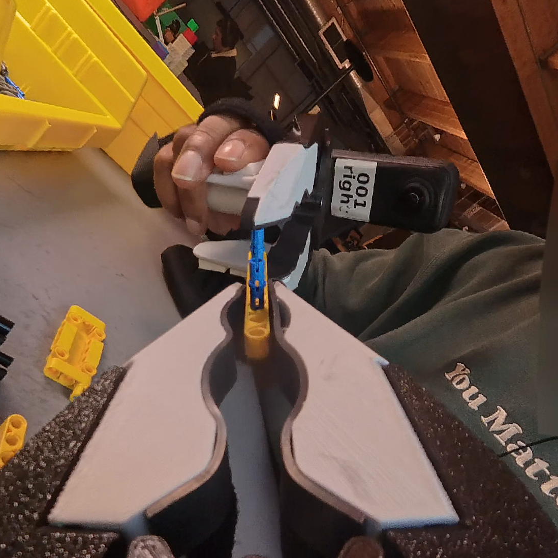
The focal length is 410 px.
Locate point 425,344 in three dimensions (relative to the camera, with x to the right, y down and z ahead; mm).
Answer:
(119, 55, 333)

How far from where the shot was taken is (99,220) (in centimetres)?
35.6

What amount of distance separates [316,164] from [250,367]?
225 millimetres

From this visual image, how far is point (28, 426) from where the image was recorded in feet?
0.54

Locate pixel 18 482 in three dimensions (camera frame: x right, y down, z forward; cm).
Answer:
(-4.4, 3.4, 6.4)

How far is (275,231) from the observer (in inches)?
9.64

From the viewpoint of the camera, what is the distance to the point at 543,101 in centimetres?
423.6

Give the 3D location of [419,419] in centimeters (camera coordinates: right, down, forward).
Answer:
(2.8, 2.9, 8.0)

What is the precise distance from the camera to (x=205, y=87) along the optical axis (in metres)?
3.64

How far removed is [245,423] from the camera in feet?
1.04

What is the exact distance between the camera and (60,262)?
0.880 ft

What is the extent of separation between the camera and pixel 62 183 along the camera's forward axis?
35.0cm

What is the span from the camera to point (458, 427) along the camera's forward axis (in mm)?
79
